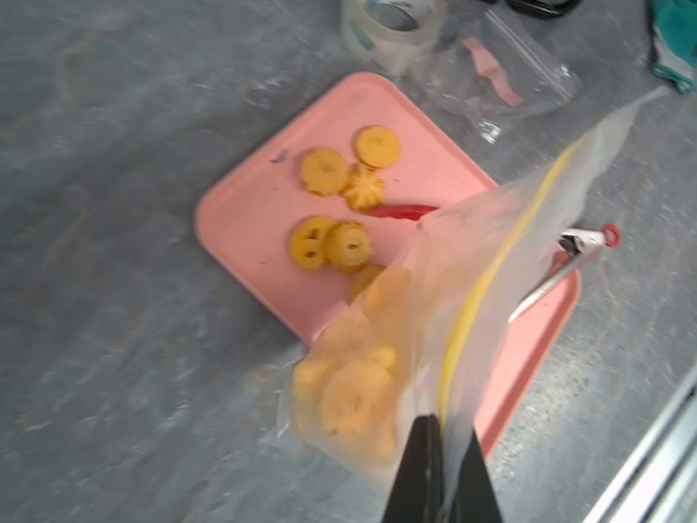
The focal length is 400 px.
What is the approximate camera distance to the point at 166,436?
335mm

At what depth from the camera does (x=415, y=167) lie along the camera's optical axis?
38.6cm

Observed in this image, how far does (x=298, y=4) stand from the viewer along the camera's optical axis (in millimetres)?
412

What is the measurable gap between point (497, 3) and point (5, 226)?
0.494m

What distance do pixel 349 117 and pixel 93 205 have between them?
0.213 metres

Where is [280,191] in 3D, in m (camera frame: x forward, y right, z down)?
(0.371, -0.055, -0.059)

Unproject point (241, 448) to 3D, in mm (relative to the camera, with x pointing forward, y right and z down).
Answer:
(336, -72, 125)

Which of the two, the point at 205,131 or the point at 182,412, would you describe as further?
the point at 205,131

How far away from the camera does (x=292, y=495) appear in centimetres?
33.2

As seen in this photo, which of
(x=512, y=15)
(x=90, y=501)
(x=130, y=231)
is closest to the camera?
(x=90, y=501)

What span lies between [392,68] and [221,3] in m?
0.173

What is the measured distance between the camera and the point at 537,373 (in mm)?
360

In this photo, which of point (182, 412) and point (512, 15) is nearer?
point (182, 412)

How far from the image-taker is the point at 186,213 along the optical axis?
0.364 metres

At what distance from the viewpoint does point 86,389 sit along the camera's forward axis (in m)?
0.337

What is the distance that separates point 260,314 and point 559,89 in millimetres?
395

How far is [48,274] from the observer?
34.9cm

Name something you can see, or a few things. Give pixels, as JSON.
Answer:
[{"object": "cookies", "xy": [353, 400]}, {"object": "resealable bag", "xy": [482, 248]}]
